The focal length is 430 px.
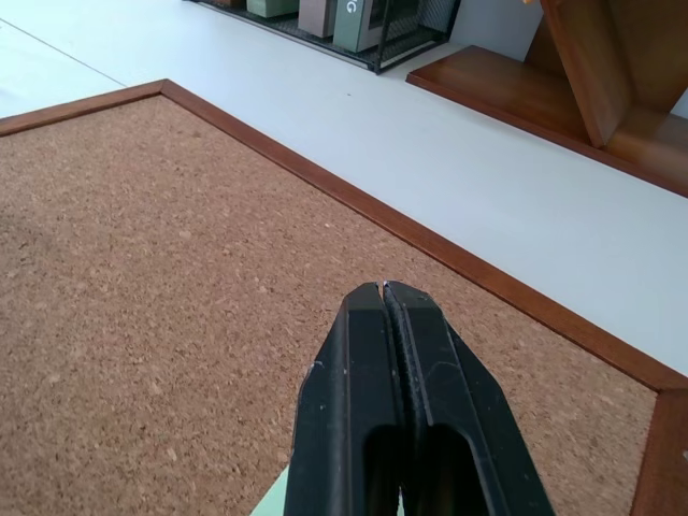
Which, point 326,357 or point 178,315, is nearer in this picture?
point 326,357

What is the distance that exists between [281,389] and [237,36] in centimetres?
39.3

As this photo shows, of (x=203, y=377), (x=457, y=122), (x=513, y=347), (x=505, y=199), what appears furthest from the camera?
(x=457, y=122)

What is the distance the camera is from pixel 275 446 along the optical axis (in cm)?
14.4

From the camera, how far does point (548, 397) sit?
17.2 cm

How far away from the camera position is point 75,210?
21.4 cm

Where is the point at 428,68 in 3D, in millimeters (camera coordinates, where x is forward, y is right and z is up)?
(415, 90, 189)

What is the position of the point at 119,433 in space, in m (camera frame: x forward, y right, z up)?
(0.140, -0.073, -0.059)

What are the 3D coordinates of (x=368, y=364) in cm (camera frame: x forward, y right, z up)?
(6.5, 0.5, -1.6)

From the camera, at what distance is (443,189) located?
278mm

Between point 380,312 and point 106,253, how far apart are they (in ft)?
0.546

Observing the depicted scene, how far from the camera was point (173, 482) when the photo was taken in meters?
0.132

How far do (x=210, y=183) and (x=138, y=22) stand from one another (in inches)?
11.39

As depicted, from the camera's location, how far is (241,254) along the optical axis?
208 millimetres

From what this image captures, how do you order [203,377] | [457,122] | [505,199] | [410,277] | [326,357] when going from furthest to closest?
[457,122] > [505,199] > [410,277] > [203,377] > [326,357]

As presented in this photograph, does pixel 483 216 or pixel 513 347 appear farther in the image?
pixel 483 216

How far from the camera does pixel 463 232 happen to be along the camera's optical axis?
24.8cm

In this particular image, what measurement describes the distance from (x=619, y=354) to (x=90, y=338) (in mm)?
229

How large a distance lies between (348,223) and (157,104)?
0.588ft

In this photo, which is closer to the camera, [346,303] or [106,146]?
[346,303]

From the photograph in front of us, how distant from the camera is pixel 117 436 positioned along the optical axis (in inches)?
5.47

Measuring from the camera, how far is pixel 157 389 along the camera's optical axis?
0.501 ft

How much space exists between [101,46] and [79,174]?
0.658 feet
